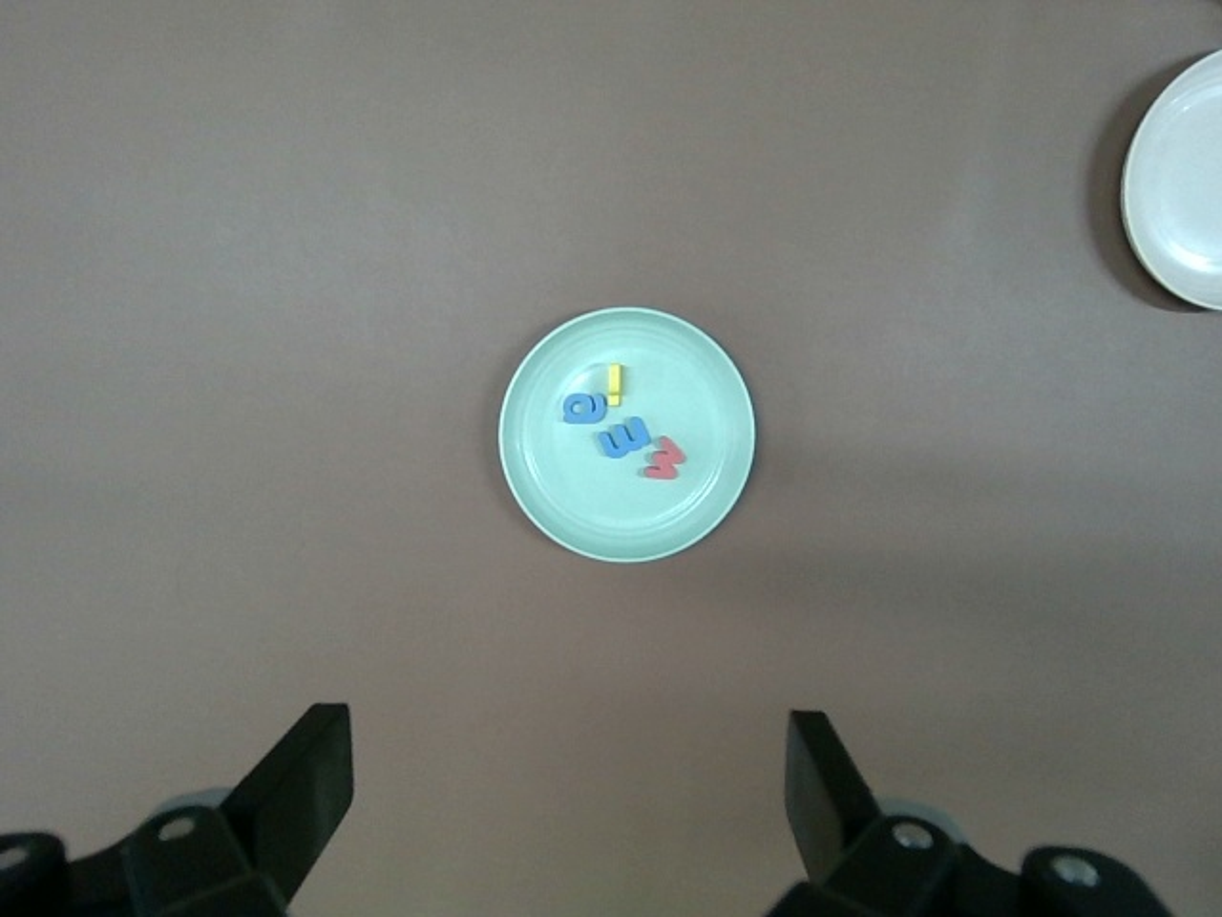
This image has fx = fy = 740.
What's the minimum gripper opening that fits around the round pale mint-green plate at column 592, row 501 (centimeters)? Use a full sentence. The width across the round pale mint-green plate at column 592, row 501 works out to 19.9 centimeters.
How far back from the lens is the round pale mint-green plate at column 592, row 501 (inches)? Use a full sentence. Looking through the camera, the round pale mint-green plate at column 592, row 501 is about 23.8 inches away.
